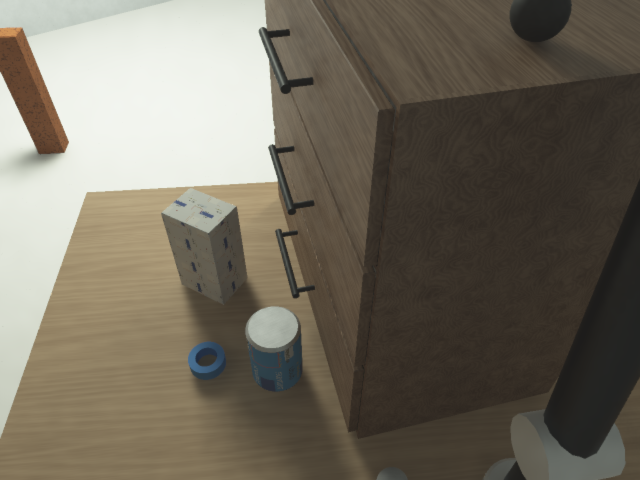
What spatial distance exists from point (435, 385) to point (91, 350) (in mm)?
514

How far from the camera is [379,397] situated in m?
0.619

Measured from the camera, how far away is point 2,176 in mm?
2311

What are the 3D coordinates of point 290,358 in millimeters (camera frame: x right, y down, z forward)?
(-39, 158, 686)

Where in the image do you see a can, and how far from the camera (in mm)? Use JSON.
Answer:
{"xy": [275, 348], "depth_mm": 662}

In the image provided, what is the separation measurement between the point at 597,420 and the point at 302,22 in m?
0.462

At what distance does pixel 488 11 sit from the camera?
440mm

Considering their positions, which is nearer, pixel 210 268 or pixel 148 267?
pixel 210 268

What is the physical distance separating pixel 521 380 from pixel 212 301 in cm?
48.4

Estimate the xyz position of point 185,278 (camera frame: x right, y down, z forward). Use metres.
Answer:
(-0.223, 0.064, 0.856)

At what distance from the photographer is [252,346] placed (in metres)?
0.669

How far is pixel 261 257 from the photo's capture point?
0.923m

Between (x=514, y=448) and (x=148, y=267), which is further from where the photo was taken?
(x=148, y=267)

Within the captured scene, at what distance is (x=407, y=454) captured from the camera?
67.6cm

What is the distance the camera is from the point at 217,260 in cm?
77.7

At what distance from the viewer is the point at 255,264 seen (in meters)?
0.911

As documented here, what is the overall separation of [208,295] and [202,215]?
16.0cm

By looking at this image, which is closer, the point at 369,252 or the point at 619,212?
the point at 369,252
